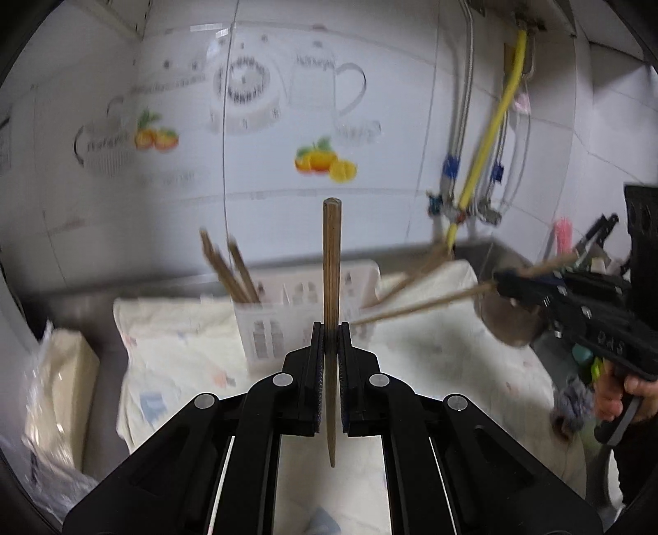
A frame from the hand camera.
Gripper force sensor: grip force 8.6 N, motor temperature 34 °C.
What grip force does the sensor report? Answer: 8.6 N
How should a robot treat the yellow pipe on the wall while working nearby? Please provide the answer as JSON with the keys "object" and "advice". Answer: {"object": "yellow pipe", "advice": "Keep clear of it, and do not pull, bend or strike it."}
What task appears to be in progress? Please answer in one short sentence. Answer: Wooden sticks are apparently being gathered into a white container.
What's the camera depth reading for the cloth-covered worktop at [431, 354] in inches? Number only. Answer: 15.6
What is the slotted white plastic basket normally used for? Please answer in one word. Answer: Storage
